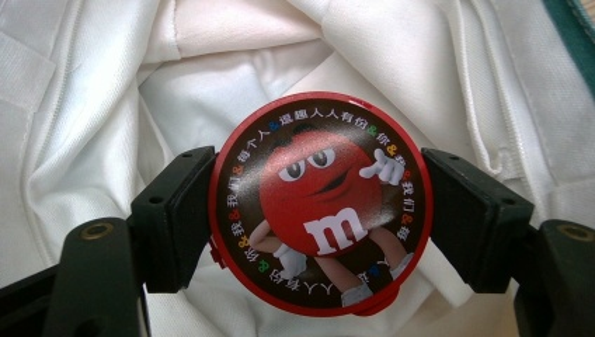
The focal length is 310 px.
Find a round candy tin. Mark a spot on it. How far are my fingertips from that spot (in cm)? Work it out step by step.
Where the fingertips would meet: at (323, 188), depth: about 11.4 cm
Round candy tin: at (320, 191), depth: about 7.8 cm
Forward = object depth - fingertip depth = 7.8 - 11.4 = -3.6 cm
Right of the fingertips: about -0.4 cm
Down from the fingertips: about -0.2 cm
Distance = sqrt(forward^2 + right^2 + down^2) = sqrt((-3.6)^2 + (-0.4)^2 + (-0.2)^2) = 3.6 cm
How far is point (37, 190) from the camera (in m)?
0.14
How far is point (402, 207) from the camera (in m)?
0.08
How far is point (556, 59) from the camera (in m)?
0.11
